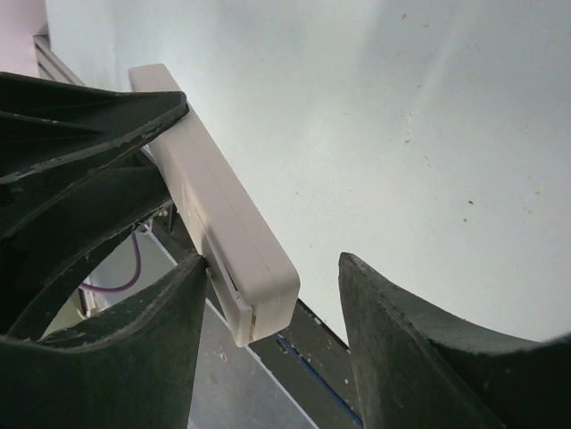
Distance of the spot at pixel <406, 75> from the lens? Approx. 21.5 centimetres.
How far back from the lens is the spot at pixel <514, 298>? Approx. 21.5 centimetres.
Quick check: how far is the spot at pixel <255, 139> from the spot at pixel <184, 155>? Approx. 17.2 centimetres.
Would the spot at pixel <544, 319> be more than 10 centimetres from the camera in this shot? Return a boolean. True
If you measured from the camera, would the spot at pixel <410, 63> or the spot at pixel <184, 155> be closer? The spot at pixel <184, 155>.
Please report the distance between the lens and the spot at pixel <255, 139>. Approx. 31.8 centimetres.
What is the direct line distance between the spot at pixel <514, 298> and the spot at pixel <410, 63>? Approx. 14.2 centimetres.
